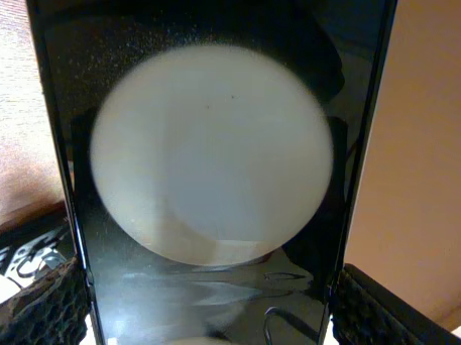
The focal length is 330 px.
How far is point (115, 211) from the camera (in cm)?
8.2
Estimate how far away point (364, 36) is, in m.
0.067
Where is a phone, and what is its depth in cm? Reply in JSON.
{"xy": [210, 78], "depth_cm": 7.0}
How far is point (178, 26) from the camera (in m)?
0.066
